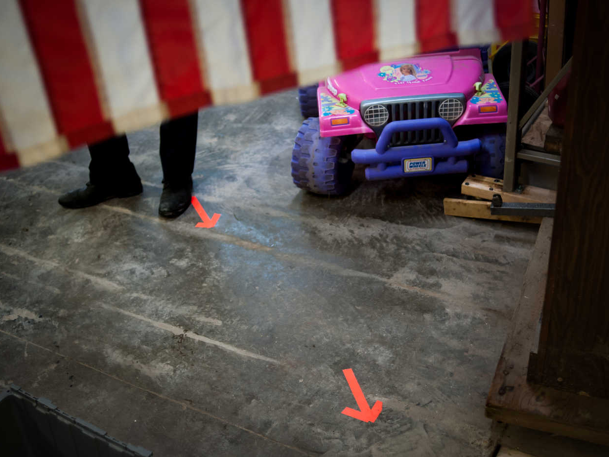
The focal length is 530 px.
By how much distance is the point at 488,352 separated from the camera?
8.96 feet

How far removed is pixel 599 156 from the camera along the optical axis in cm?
141

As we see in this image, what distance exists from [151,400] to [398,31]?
88.6 inches

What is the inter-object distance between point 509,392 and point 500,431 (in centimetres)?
38

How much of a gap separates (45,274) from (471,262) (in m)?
2.85

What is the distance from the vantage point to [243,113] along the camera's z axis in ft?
18.7

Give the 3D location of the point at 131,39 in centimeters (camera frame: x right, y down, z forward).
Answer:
(-30, -33, 93)

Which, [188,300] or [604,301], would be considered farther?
[188,300]

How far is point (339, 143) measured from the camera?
13.0ft

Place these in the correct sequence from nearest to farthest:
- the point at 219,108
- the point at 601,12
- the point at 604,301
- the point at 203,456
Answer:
the point at 601,12, the point at 604,301, the point at 203,456, the point at 219,108

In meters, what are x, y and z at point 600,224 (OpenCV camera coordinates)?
(0.86, -0.01, 1.52)

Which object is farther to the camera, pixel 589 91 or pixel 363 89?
pixel 363 89

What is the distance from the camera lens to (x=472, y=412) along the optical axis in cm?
245

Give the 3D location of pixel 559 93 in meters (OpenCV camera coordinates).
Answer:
(1.65, -0.87, 3.40)

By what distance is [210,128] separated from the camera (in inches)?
216

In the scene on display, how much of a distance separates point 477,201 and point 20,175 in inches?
156

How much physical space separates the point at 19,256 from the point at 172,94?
3371 millimetres

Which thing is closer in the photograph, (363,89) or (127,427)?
(127,427)

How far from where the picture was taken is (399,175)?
381 cm

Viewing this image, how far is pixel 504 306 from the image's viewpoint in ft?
9.84

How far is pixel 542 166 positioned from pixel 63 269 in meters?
3.38

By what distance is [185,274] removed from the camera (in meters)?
3.49

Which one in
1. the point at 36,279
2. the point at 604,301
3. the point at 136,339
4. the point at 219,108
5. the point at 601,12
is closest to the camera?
the point at 601,12
